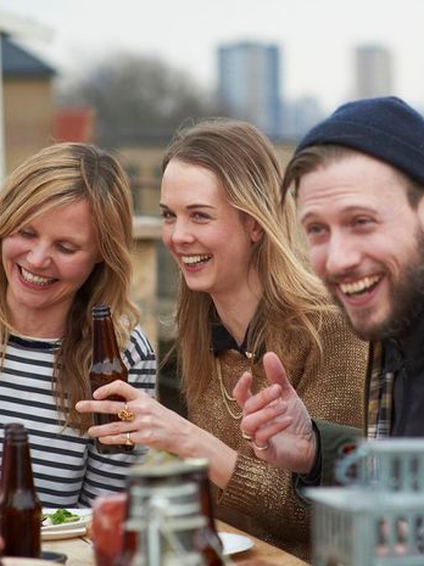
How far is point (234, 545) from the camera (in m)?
3.06
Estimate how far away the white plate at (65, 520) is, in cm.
327.7
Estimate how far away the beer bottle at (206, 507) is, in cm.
227.3
